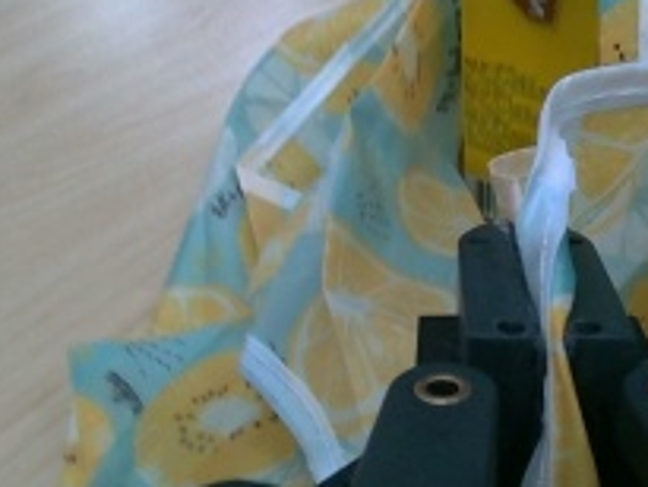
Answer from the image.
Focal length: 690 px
Tell me the depth offset from the spot at pixel [210, 346] to the spot at pixel [20, 339]. Answer in metres. Answer in a sentence.
=> Relative to the spot at pixel [210, 346], the spot at pixel [20, 339] is further back by 0.048m.
Tell me the depth offset from the spot at pixel [627, 49] to the spot at pixel [371, 166]. Answer in metres. Answer in a sentence.
=> Relative to the spot at pixel [627, 49], the spot at pixel [371, 166] is further back by 0.045m.
Tell me the depth offset from the spot at pixel [583, 64] to the spot at pixel [358, 248]. Answer in metres. Answer in a sentence.
=> Relative to the spot at pixel [583, 64], the spot at pixel [358, 248] is further back by 0.029m.
Next, the distance between the spot at pixel [583, 64] and the spot at pixel [210, 346]. Answer in metres. Answer in a sentence.
=> In the real scene, the spot at pixel [583, 64] and the spot at pixel [210, 346] are separated by 0.132m, point to point.
